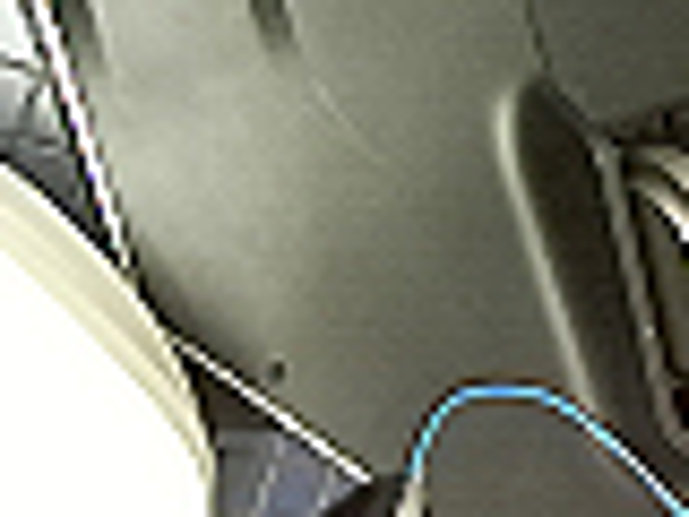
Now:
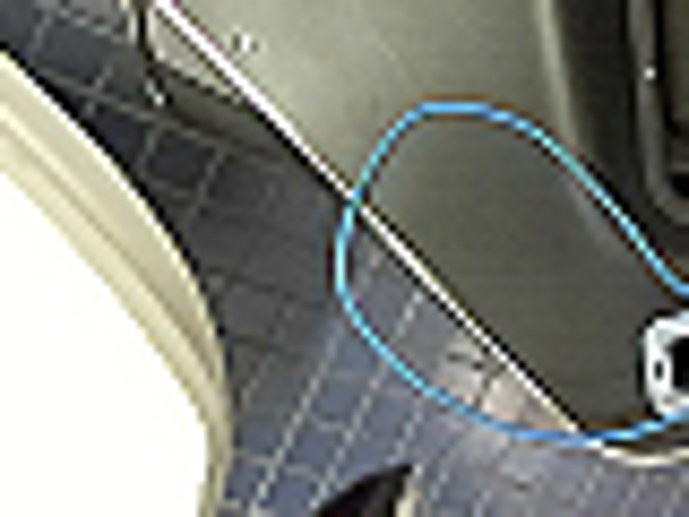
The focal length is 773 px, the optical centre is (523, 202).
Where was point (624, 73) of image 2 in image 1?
[626, 331]
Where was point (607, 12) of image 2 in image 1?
[604, 282]
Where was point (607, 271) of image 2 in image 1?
[631, 509]
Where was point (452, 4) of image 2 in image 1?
[460, 292]
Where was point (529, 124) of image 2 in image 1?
[545, 390]
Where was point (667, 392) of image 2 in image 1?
out of view
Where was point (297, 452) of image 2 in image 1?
out of view
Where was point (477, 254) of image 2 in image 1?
out of view
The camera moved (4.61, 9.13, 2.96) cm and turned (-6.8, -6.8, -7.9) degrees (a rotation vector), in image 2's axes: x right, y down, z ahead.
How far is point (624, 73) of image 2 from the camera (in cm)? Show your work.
Same point in image 1: (626, 331)
Lens distortion: small
With the camera's turn undone = (626, 331) rotated by (6.8, 6.8, 7.9) degrees = (706, 259)
Disparity in y = 259 − 73 = 186 px
Pixels from centre = 259 − 202 = 57 px
Depth = (focal length × move down − pixels from centre × move ahead) ÷ disparity = (773 × 9.13 − 57 × 2.96) ÷ 186 = (7057.49 − 168.72) ÷ 186 = 6888.77 ÷ 186 = 37.0 cm
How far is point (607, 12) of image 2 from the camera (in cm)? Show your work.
Same point in image 1: (604, 282)
Lens distortion: small
With the camera's turn undone = (604, 282) rotated by (6.8, 6.8, 7.9) degrees = (692, 208)
Disparity in y = 208 − 12 = 196 px
Pixels from centre = 208 − 202 = 6 px
Depth = (focal length × move down − pixels from centre × move ahead) ÷ disparity = (773 × 9.13 − 6 × 2.96) ÷ 196 = (7057.49 − 17.76) ÷ 196 = 7039.73 ÷ 196 = 35.9 cm
